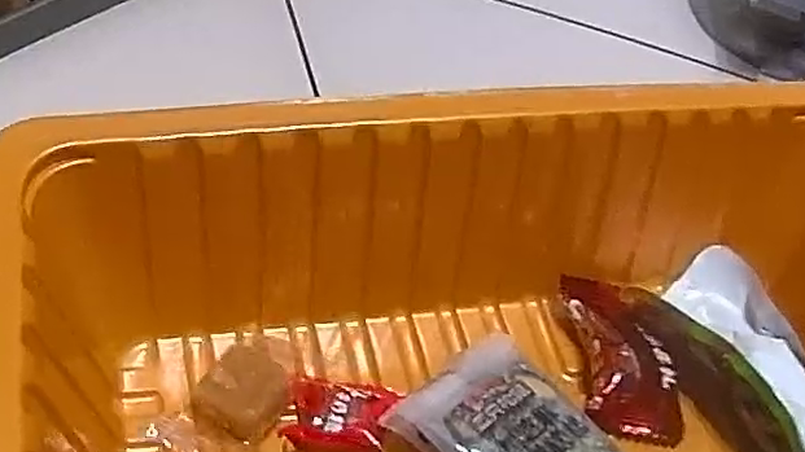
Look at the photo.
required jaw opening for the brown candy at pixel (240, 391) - 2.3 centimeters.
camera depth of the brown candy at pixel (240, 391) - 26.1 centimeters.
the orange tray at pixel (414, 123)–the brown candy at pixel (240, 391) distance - 8.6 centimeters.
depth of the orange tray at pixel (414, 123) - 25.5 centimeters.
